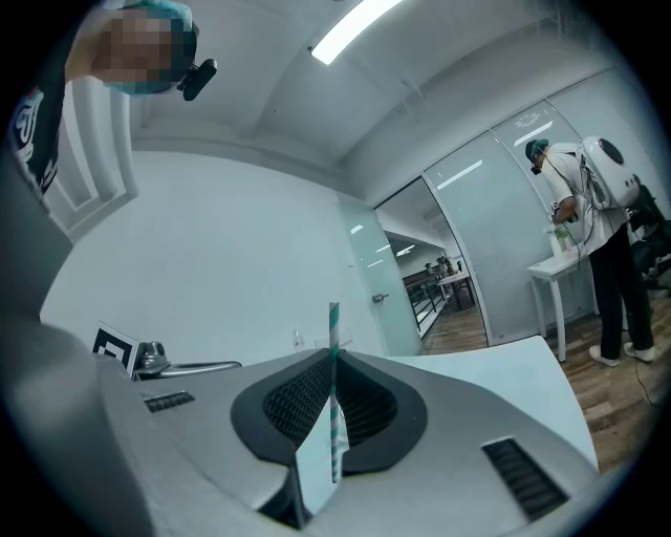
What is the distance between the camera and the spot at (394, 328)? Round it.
155 cm.
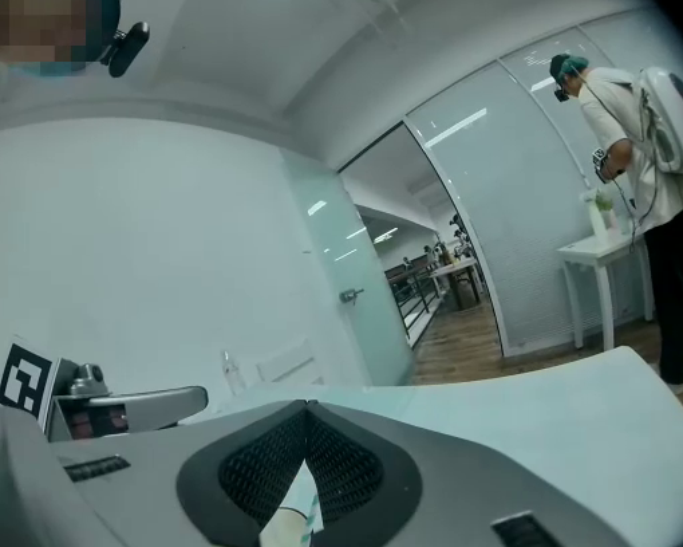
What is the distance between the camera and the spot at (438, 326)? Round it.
299 cm.
